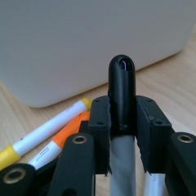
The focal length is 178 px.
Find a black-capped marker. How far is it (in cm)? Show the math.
Location: (122, 87)
Opposite edges: (120, 55), (123, 134)
Apparent span = sqrt((123 - 120)**2 + (134 - 55)**2) = 79 px
Actual span ~ 4.8 cm
Depth = focal length * actual span / apparent span = 178 * 4.8 / 79 = 10.8 cm
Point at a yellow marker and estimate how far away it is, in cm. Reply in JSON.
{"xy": [26, 146], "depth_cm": 17.0}
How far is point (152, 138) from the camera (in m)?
0.07
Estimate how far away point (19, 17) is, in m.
0.12
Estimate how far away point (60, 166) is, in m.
0.06
